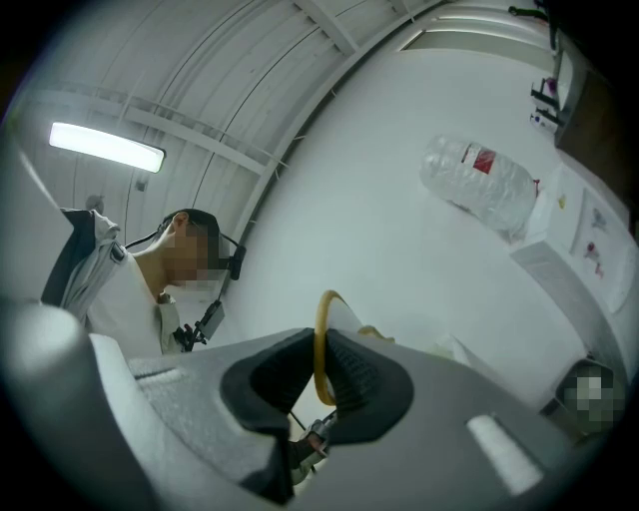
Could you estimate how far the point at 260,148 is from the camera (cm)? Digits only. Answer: 123.8
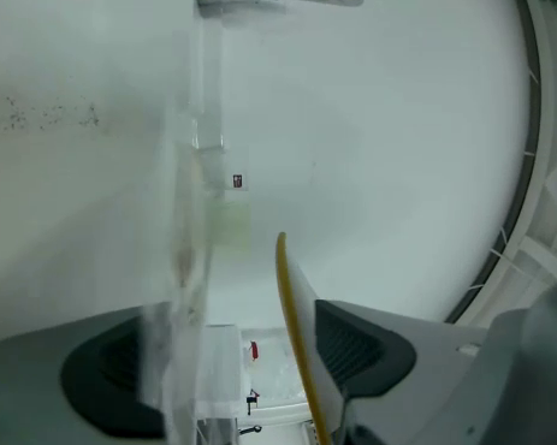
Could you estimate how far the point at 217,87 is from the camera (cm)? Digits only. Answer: 28.3
